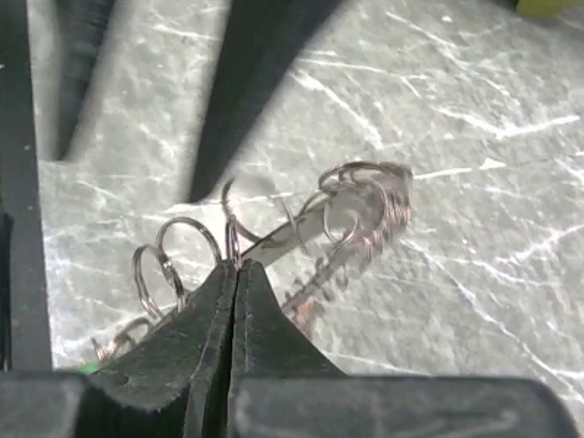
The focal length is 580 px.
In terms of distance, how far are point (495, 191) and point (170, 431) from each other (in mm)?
548

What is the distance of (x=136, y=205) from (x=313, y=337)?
184mm

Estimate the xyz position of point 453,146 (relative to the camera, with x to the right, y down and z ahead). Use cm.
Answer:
(15.6, -7.0, 56.5)

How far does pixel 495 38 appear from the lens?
630 millimetres

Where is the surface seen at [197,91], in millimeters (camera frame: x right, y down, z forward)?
(-89, -120, 535)

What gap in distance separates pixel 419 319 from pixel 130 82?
0.34 m

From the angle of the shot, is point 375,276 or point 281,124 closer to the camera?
point 375,276

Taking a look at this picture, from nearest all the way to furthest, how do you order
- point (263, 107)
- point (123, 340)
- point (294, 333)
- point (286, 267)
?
point (294, 333) → point (263, 107) → point (123, 340) → point (286, 267)

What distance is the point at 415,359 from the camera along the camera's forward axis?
0.48 m

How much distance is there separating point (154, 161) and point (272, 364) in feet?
1.44

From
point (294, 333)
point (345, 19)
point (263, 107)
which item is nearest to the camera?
point (294, 333)

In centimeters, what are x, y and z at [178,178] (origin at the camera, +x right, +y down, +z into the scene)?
(-9.9, -3.5, 49.6)

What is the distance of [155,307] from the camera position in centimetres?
44.4

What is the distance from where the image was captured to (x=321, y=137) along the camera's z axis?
0.54 metres

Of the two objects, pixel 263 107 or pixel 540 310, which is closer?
pixel 263 107

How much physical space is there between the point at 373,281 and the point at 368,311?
0.03m

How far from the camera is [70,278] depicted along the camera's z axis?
0.45 meters

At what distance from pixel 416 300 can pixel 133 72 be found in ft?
1.08

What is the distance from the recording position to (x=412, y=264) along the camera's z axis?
1.670ft

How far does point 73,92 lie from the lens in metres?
0.11

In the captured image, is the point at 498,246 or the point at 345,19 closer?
the point at 498,246

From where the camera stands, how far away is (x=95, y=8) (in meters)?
0.10

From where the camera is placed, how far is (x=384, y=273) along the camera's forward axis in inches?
19.69
